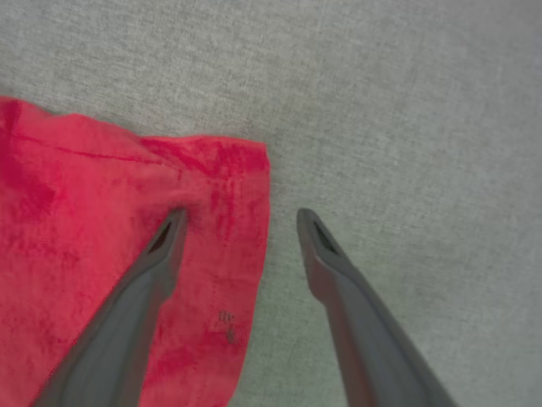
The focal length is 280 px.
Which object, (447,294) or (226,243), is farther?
(447,294)

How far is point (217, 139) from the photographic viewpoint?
10.9cm

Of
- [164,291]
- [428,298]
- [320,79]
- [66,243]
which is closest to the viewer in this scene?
[164,291]

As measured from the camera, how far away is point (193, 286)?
0.371 feet

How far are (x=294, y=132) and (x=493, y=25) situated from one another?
11.6 cm

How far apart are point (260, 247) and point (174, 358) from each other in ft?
0.20

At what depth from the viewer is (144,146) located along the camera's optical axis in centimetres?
10.0

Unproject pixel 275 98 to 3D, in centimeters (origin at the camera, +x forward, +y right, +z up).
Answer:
(11.7, 0.2, 4.4)

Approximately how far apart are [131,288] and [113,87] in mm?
80

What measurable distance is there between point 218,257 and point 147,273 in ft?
0.14

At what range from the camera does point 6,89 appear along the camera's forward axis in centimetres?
9.1

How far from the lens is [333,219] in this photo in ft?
0.42

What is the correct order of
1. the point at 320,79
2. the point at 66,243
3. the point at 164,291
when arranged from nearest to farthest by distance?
1. the point at 164,291
2. the point at 66,243
3. the point at 320,79

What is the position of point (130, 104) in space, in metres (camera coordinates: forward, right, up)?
(0.103, -0.056, 0.039)

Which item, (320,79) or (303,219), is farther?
(320,79)

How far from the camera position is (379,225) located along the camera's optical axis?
133 millimetres

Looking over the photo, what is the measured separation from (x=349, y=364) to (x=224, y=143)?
8.4 centimetres

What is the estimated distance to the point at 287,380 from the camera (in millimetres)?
133

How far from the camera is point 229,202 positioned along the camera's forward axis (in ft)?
0.37

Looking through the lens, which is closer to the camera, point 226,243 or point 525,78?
point 226,243

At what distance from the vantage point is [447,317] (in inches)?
5.88

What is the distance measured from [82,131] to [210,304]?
84 mm

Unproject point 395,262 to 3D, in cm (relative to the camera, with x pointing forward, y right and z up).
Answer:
(13.8, 5.8, -2.8)
